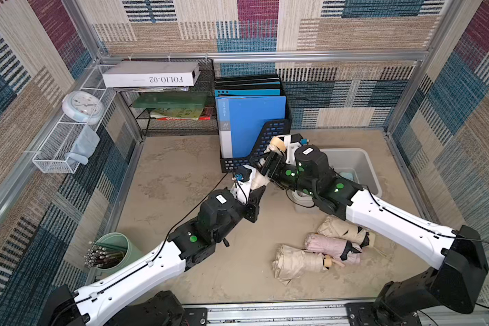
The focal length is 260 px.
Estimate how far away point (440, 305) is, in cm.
47.4
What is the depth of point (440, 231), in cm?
45.4
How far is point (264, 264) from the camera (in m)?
0.849
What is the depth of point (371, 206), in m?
0.523
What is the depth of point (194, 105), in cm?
95.4
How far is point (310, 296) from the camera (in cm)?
79.5
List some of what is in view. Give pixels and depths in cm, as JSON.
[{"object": "beige umbrella front", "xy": [289, 263], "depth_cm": 79.6}, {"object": "blue clip file folder", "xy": [241, 120], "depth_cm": 94.2}, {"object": "beige umbrella", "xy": [331, 225], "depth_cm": 87.5}, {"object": "red book", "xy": [206, 114], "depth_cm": 103.8}, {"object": "white folio box", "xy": [127, 72], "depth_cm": 82.3}, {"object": "teal file folder", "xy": [221, 92], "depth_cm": 94.1}]
